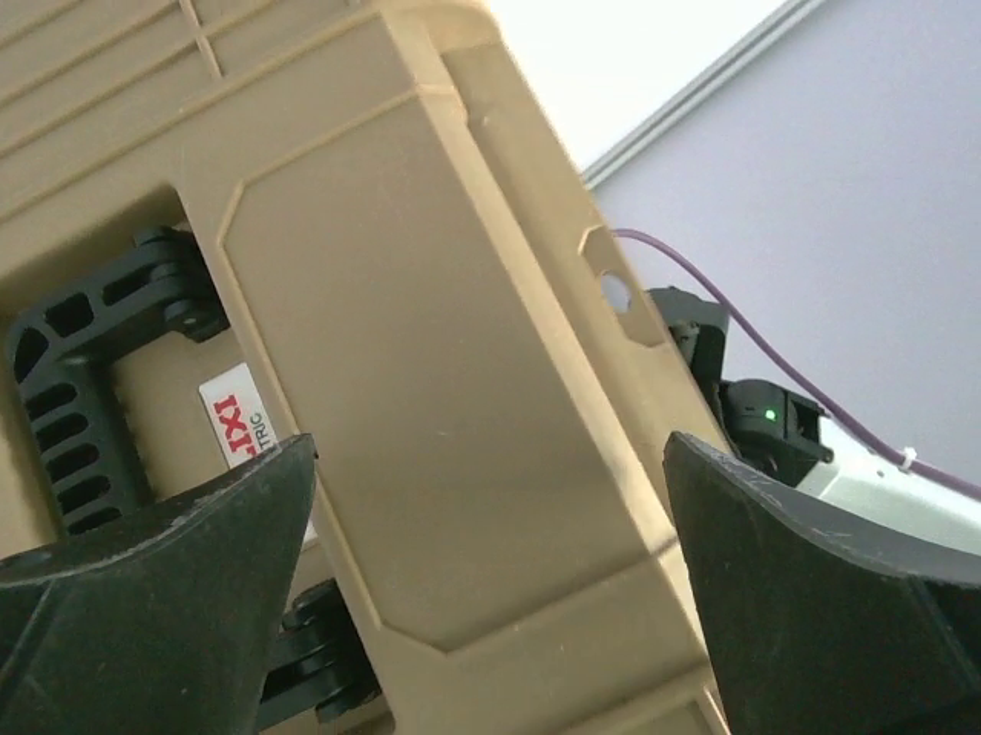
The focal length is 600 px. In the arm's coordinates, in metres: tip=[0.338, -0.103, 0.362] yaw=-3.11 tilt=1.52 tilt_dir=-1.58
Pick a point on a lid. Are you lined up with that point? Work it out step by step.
Lid: pixel (445, 398)
Spot straight below the gripper: (398, 498)
Gap right in the picture: about 0.000 m
Gap up in the picture: about 0.023 m
Picture right, in the arm's axes = (cos(yaw), sin(yaw)) = (cos(-3.11), sin(-3.11)) = (-1.000, -0.032)
Picture up, in the arm's axes = (-sin(yaw), cos(yaw)) = (0.032, -1.000)
Move = gap right * picture right + gap up * picture up = 0.000 * (-1.000, -0.032) + 0.023 * (0.032, -1.000) = (0.001, -0.023) m
New position = tip + move = (0.338, -0.103) + (0.001, -0.023) = (0.339, -0.126) m
Distance to move = sqrt(0.001^2 + (-0.023)^2) = 0.023 m
Lined up (within 0.02 m)? 0.023 >= 0.02, so no
